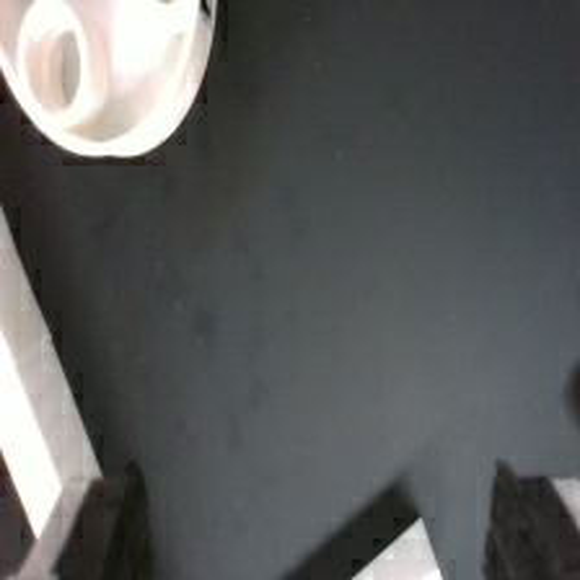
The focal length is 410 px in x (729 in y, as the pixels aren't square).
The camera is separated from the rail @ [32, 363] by 210 mm.
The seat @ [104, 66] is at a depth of 196 mm.
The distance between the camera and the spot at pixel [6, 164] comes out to 216 mm.
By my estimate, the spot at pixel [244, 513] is 235 mm from the camera.
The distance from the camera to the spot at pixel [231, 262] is 220 mm.
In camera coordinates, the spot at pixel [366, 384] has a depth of 226 mm.
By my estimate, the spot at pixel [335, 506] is 234 mm from the camera.
